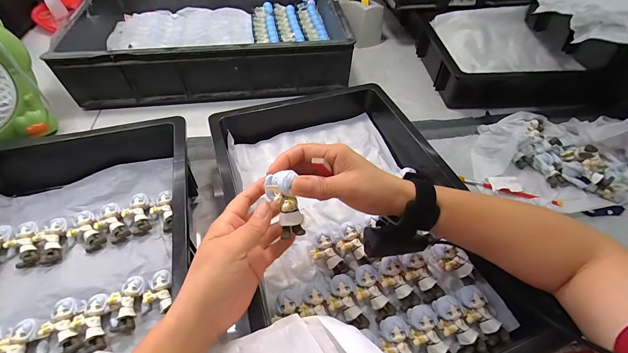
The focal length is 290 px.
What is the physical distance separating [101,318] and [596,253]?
0.516 metres

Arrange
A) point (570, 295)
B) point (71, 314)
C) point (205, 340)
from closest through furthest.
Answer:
point (205, 340)
point (570, 295)
point (71, 314)

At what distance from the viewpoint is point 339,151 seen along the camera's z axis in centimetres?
28.1

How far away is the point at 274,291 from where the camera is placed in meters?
0.349

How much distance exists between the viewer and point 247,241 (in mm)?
236

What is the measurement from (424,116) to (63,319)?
649 mm

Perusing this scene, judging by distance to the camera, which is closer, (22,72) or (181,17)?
(22,72)

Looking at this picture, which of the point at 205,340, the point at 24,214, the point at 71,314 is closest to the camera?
the point at 205,340

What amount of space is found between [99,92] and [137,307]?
17.38 inches

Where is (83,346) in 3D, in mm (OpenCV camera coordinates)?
(-258, 190, 319)

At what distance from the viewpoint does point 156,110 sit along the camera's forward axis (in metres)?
0.594

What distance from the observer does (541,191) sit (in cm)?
45.6

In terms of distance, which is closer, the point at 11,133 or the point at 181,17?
the point at 11,133

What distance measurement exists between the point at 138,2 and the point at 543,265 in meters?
1.001

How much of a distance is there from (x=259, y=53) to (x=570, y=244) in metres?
0.535

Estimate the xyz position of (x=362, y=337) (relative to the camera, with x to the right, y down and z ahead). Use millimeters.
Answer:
(34, 112, 199)

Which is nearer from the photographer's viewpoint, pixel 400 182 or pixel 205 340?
pixel 205 340

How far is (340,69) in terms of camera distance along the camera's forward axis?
24.03 inches

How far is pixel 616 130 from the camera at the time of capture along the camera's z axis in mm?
430

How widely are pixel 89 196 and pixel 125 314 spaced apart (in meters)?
0.211

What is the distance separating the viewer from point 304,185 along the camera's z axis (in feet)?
0.845

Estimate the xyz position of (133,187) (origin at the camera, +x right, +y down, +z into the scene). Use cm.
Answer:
(-28.8, 1.8, 45.5)

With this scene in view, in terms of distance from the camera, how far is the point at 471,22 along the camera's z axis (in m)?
0.642
